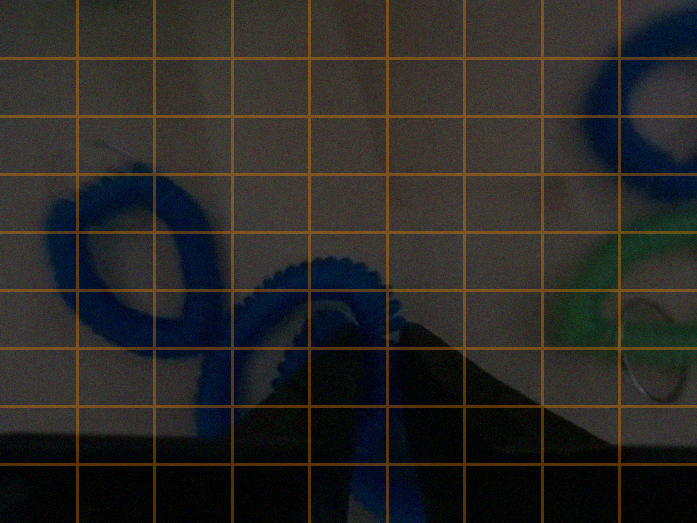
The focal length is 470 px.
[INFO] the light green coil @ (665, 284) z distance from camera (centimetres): 12.1
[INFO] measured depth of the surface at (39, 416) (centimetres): 11.7
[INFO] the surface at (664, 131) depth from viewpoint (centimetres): 13.1
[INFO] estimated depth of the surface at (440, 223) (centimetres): 12.7
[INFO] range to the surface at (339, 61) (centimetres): 14.0
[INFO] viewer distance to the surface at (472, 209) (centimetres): 12.8
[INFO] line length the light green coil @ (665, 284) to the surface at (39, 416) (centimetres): 16.3
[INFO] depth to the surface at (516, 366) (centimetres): 11.7
